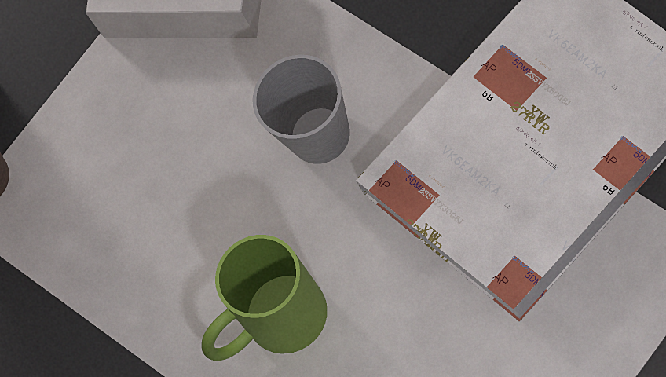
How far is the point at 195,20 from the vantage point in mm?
1931

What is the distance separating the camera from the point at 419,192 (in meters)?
1.837

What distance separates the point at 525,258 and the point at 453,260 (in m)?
0.056

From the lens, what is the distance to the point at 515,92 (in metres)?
1.850

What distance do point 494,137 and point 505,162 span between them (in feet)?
0.075

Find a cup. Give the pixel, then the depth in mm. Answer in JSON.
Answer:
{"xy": [303, 107], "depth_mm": 1908}

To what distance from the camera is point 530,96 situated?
184.6 centimetres

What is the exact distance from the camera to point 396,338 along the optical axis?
6.011 feet

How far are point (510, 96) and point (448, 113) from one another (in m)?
0.051

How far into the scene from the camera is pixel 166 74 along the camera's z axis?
1960 millimetres

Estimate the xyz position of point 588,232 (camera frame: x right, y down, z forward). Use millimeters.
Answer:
(197, 34, 1811)

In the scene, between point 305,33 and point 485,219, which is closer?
point 485,219

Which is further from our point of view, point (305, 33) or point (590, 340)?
point (305, 33)

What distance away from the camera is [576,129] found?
1827 millimetres

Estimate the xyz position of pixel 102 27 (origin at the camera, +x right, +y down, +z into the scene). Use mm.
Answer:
(-193, -135, 1962)

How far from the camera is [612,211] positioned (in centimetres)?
182.4

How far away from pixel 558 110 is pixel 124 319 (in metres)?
0.386
